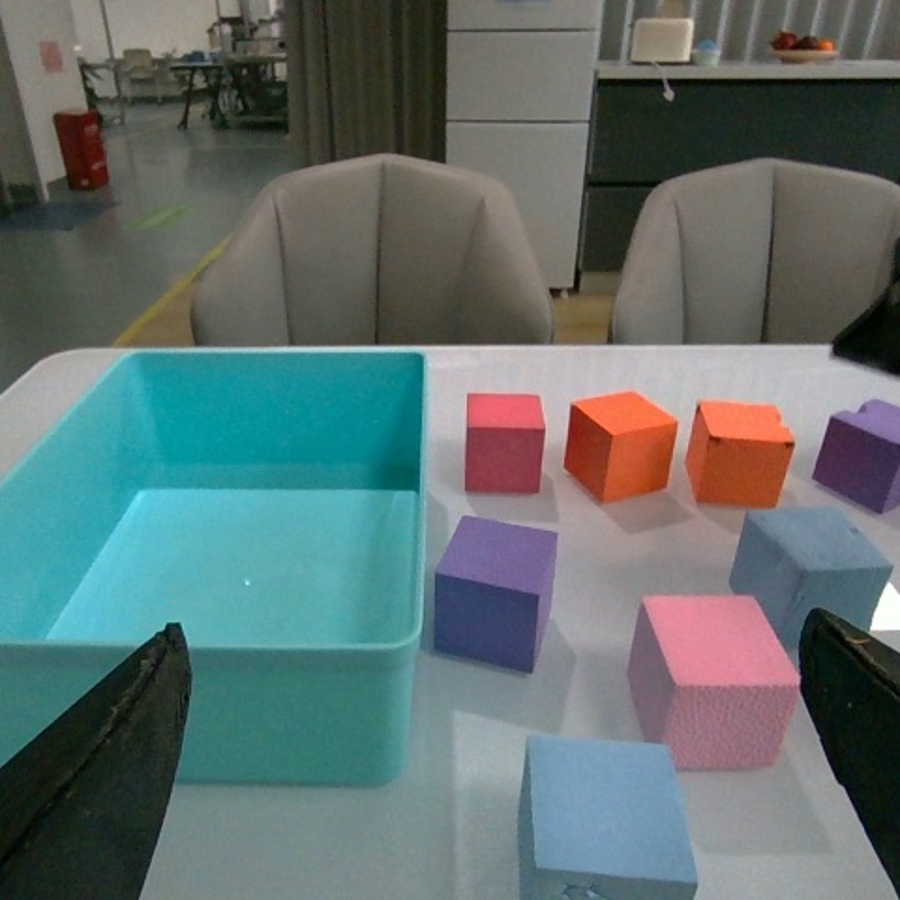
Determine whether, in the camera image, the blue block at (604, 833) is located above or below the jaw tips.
Below
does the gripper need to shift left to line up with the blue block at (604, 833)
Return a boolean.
False
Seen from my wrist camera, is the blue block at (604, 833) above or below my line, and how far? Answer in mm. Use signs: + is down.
188
